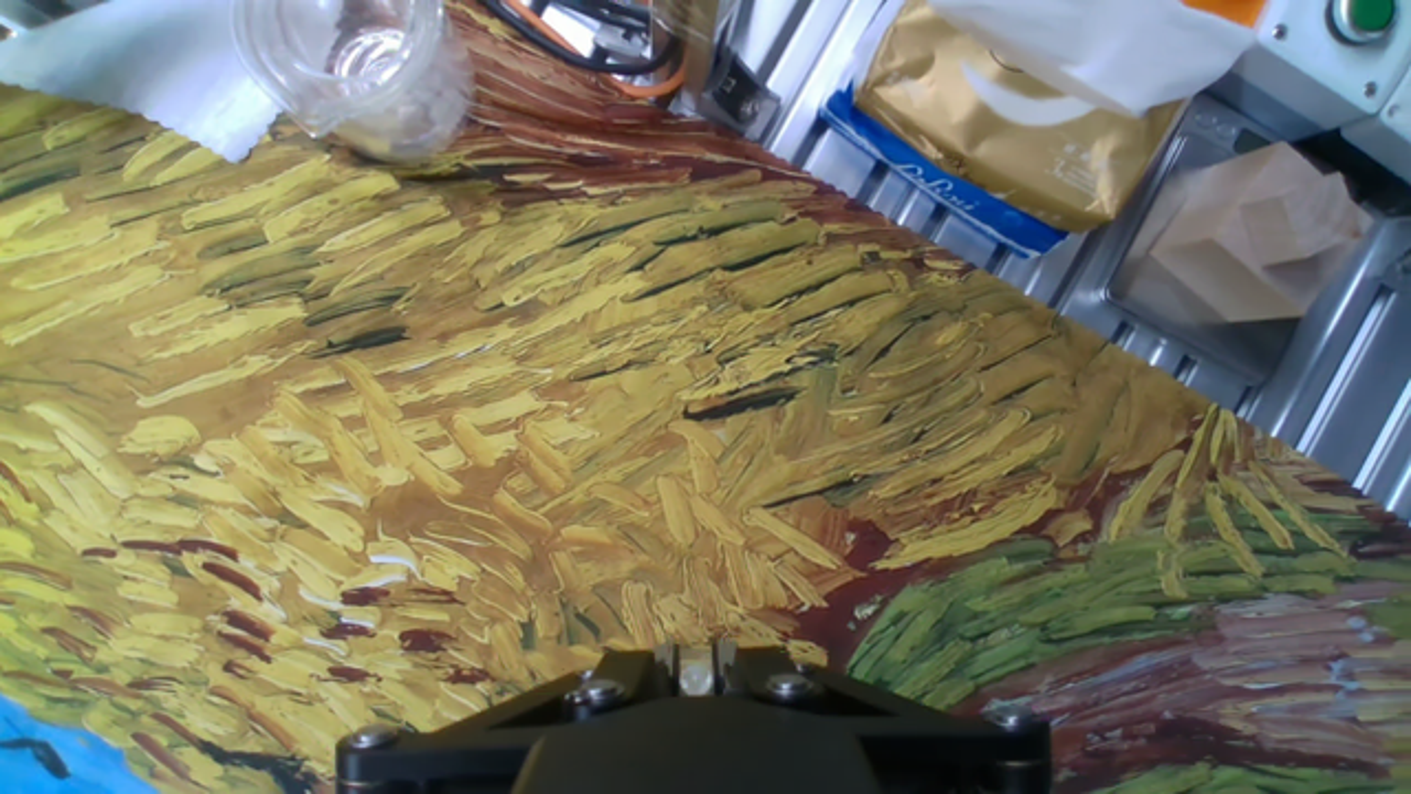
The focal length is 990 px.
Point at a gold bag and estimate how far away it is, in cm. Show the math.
Position in the image: (1054, 155)
Edge pixels: (871, 66), (1141, 175)
Span in the image = √((1141 - 871)² + (175 - 66)²) = 291 px
True span ≈ 13.3 cm
Distance = focal length × true span / span in the image = 990 × 13.3 / 291 = 45.2 cm
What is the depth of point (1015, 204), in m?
0.483
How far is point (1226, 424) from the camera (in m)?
0.549
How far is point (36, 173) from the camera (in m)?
0.503
